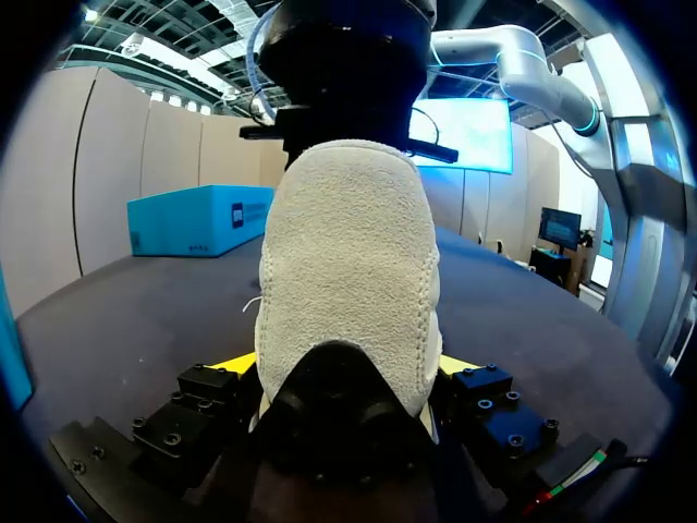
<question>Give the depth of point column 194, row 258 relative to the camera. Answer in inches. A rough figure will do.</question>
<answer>15 in</answer>
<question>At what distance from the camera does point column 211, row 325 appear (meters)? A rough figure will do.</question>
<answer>0.18 m</answer>
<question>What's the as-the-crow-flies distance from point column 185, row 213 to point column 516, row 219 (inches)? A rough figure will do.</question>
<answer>104 in</answer>
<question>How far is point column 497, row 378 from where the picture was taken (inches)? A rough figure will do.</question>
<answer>3 in</answer>
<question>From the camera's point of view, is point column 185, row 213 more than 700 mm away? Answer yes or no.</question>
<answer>No</answer>
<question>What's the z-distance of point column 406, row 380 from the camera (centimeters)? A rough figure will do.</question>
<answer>7 cm</answer>
